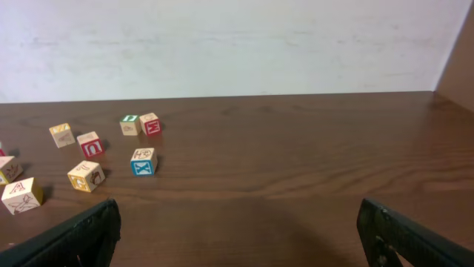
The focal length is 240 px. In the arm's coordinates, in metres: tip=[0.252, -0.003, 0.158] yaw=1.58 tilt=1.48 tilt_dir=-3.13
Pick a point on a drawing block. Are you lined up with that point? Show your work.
Drawing block: pixel (144, 162)
Going straight down, the gripper lands: below the picture
Offset right in the picture ~ -0.139 m
Offset up in the picture ~ 0.217 m
Picture right, in the arm's axes = (cos(yaw), sin(yaw)) = (cos(1.58), sin(1.58)) = (-0.009, 1.000)
Picture up, in the arm's axes = (-sin(yaw), cos(yaw)) = (-1.000, -0.009)
Move = offset right * picture right + offset up * picture up = -0.139 * (-0.009, 1.000) + 0.217 * (-1.000, -0.009) = (-0.216, -0.141) m
New position = tip + move = (0.252, -0.003) + (-0.216, -0.141) = (0.036, -0.144) m
Distance to move = sqrt((-0.216)**2 + (-0.141)**2) = 0.258 m
Lined up (within 0.02 m)? 0.258 >= 0.02, so no
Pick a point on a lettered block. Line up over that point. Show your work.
Lettered block: pixel (89, 142)
Going straight down, the gripper lands: below the picture
Offset right in the picture ~ -0.245 m
Offset up in the picture ~ 0.266 m
Picture right, in the arm's axes = (cos(yaw), sin(yaw)) = (cos(1.58), sin(1.58)) = (-0.009, 1.000)
Picture up, in the arm's axes = (-sin(yaw), cos(yaw)) = (-1.000, -0.009)
Move = offset right * picture right + offset up * picture up = -0.245 * (-0.009, 1.000) + 0.266 * (-1.000, -0.009) = (-0.264, -0.247) m
New position = tip + move = (0.252, -0.003) + (-0.264, -0.247) = (-0.012, -0.250) m
Distance to move = sqrt((-0.264)**2 + (-0.247)**2) = 0.362 m
Lined up already (within 0.02 m)? 0.362 >= 0.02, so no
